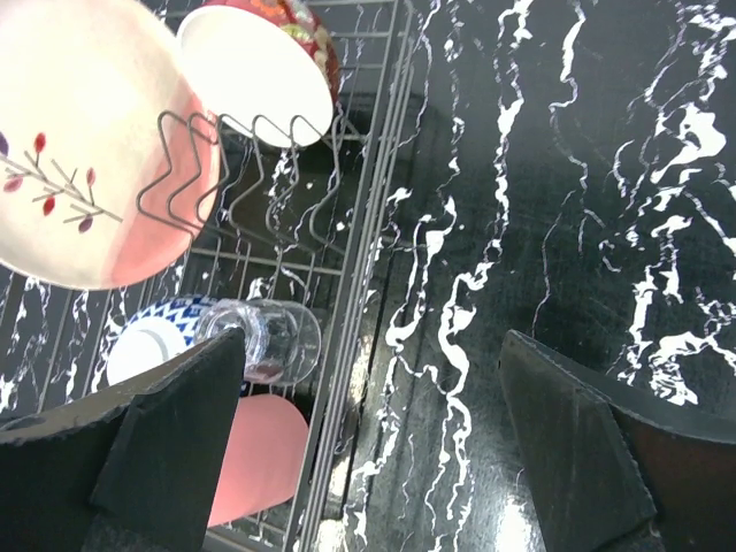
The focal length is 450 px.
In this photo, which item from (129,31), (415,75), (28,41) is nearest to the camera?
(28,41)

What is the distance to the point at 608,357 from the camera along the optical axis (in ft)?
0.956

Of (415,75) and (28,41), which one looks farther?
(415,75)

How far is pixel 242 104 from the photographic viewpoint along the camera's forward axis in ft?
1.114

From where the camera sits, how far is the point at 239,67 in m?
0.310

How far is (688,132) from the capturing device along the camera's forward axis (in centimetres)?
29.8

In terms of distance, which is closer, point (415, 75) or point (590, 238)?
point (590, 238)

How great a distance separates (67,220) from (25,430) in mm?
289

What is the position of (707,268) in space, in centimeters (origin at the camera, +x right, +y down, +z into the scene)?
(21.2, -0.8, 28.1)

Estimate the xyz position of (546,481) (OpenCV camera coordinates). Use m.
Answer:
(0.042, 0.048, 0.108)

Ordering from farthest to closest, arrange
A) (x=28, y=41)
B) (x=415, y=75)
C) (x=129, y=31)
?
(x=415, y=75) → (x=129, y=31) → (x=28, y=41)

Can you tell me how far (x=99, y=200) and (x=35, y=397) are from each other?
0.868 feet

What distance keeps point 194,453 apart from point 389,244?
261 mm

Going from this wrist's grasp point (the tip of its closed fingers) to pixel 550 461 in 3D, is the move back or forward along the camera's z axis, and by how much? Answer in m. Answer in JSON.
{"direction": "back", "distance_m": 0.044}

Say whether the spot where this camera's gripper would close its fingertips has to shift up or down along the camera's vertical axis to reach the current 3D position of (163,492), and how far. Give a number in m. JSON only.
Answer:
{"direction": "down", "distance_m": 0.026}

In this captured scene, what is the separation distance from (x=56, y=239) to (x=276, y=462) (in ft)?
0.687

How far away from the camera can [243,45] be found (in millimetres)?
292

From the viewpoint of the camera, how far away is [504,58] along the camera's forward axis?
349 mm

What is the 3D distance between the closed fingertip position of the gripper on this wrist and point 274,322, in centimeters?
15.4

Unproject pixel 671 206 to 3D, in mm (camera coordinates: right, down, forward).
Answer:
(197, -49, 294)

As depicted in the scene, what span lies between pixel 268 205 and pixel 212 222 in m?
0.060

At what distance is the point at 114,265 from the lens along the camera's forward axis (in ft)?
1.103

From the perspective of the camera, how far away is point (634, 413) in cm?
7.7

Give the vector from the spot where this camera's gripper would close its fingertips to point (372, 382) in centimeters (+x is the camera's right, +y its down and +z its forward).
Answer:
(0.1, 5.7, 19.1)

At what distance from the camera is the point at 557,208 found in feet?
1.041

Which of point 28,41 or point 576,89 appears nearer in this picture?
point 28,41

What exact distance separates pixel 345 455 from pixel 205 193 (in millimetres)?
251
